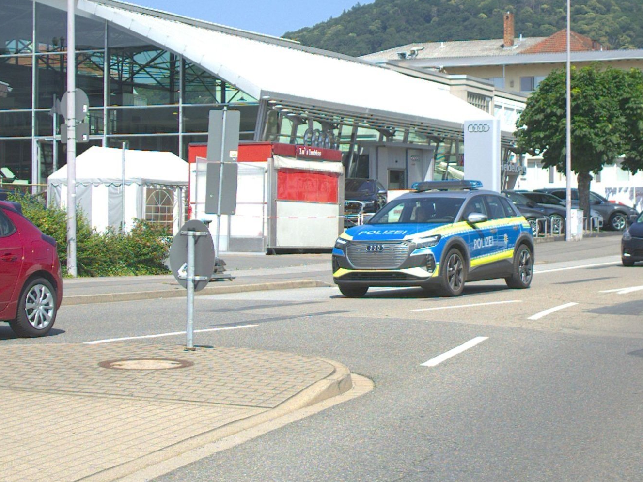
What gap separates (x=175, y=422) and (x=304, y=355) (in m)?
3.48

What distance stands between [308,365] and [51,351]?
2.25 metres

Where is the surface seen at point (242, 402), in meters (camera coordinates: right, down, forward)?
(-0.56, 1.13, 11.65)

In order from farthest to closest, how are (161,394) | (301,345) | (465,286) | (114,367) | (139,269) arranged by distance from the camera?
(139,269), (465,286), (301,345), (114,367), (161,394)

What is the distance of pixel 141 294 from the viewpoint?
24165mm

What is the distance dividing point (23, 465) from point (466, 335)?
29.3 ft

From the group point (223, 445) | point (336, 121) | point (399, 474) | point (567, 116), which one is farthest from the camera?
point (567, 116)

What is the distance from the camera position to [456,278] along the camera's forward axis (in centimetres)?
2453

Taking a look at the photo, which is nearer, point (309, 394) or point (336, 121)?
point (309, 394)

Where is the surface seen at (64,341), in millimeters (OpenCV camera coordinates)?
(-2486, 962, 16001)

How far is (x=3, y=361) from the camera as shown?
1318 centimetres

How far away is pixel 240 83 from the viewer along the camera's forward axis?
55480 millimetres

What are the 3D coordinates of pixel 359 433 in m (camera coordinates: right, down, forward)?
(0.24, 1.22, 10.60)

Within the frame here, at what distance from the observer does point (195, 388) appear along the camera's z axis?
12.1 metres

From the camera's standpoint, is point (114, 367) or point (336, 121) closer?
point (114, 367)

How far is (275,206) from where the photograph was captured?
41.6 metres

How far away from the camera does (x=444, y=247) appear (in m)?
24.5

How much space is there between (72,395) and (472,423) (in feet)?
9.62

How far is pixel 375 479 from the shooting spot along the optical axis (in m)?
9.11

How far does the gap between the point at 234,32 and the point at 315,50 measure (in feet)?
20.5

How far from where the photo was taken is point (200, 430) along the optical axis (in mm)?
10541

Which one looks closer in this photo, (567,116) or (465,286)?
(465,286)

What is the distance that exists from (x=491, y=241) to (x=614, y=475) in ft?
52.4
